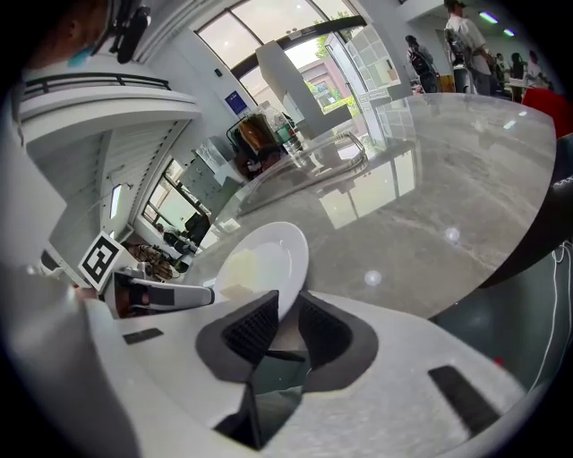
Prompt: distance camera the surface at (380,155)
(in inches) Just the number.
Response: 7.6

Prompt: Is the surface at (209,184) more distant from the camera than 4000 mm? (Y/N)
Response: N

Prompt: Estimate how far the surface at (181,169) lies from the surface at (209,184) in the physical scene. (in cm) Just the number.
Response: 135.6

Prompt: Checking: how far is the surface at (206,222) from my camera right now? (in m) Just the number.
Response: 2.152

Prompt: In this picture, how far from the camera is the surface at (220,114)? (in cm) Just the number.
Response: 229.0

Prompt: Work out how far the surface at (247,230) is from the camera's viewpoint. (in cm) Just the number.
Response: 27.5

